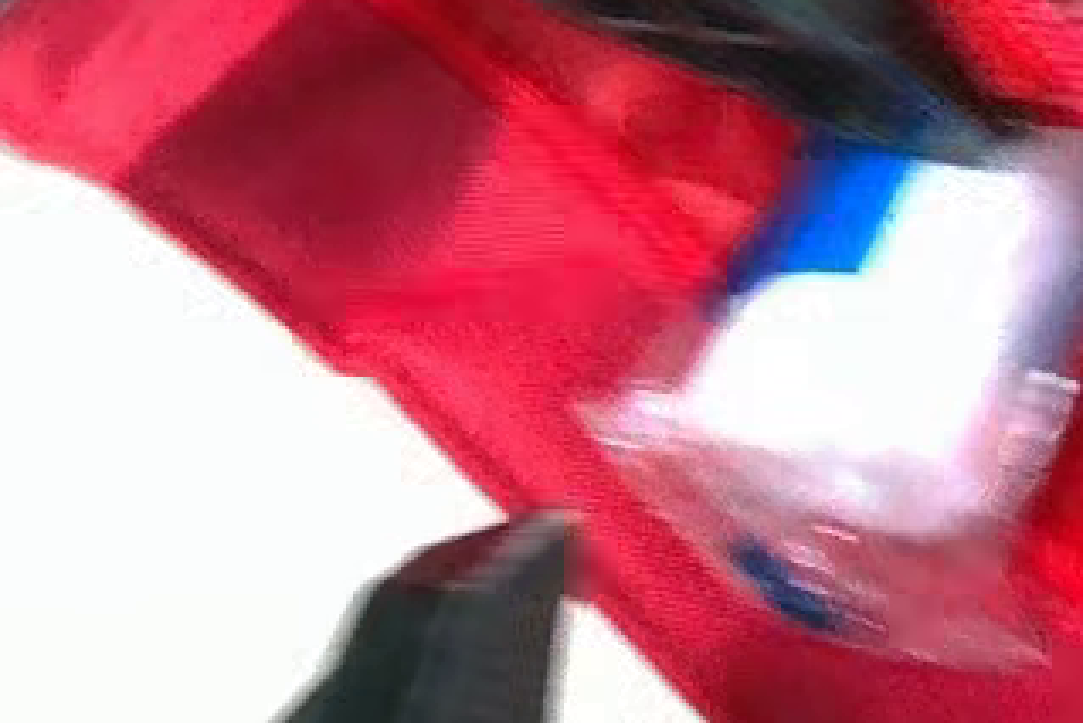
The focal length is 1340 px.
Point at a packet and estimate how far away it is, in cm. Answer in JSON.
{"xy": [880, 368], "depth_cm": 11.4}
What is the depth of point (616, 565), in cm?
14.3
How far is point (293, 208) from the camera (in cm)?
17.0
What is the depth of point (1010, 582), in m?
0.125
